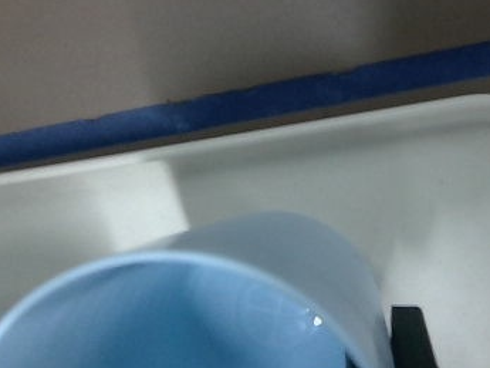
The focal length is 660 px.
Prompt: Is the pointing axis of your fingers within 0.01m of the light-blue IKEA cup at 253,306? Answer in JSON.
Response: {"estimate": false}

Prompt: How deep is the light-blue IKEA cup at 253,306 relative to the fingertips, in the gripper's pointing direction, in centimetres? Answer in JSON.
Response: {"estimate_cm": 2.9}

